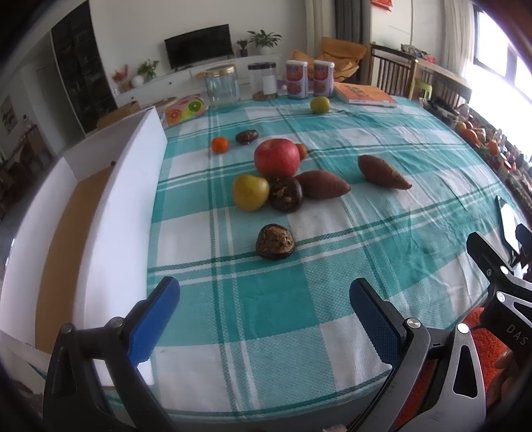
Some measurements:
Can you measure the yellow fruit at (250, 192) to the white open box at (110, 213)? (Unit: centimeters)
16.2 cm

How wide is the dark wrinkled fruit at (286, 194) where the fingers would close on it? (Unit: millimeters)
43 mm

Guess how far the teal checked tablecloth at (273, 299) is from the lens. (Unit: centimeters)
19.9 cm

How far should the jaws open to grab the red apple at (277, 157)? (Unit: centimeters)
6.6 cm

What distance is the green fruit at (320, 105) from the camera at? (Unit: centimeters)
43.2 cm

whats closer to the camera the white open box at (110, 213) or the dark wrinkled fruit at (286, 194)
The white open box

